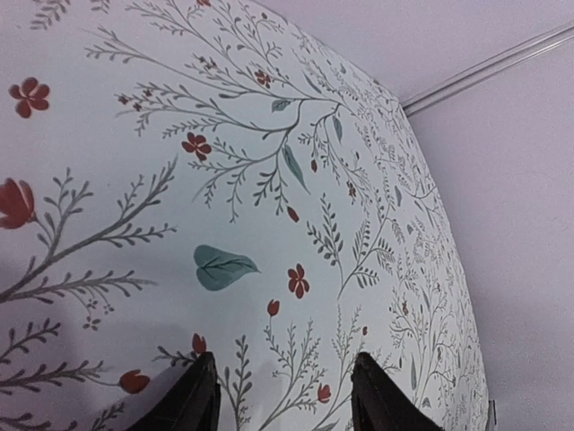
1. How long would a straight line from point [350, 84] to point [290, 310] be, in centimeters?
29.1
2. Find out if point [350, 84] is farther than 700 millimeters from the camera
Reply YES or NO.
NO.
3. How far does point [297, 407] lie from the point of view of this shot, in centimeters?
12.0
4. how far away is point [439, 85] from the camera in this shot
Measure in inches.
21.7
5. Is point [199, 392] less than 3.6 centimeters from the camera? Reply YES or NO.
NO.
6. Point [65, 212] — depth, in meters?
0.078
